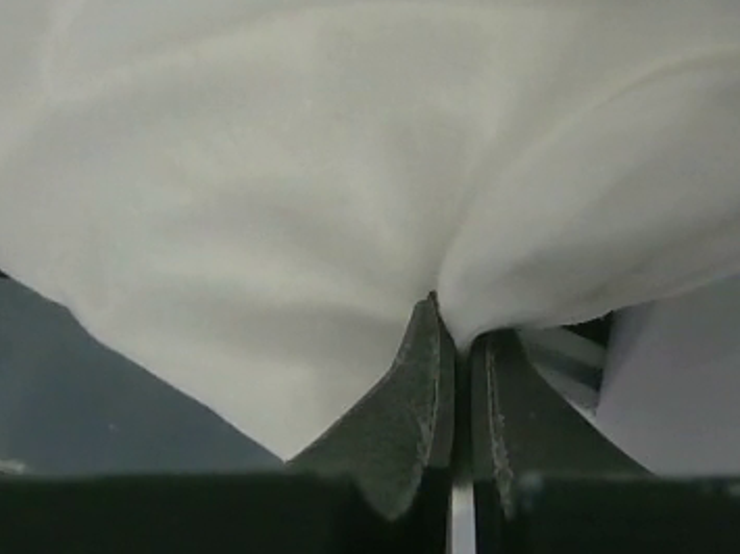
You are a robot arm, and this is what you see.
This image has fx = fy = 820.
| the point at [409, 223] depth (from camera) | 15.1 cm |
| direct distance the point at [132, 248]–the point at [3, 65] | 5.5 cm |
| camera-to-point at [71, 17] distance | 17.9 cm |
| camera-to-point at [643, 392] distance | 26.4 cm |
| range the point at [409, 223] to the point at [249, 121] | 3.9 cm |
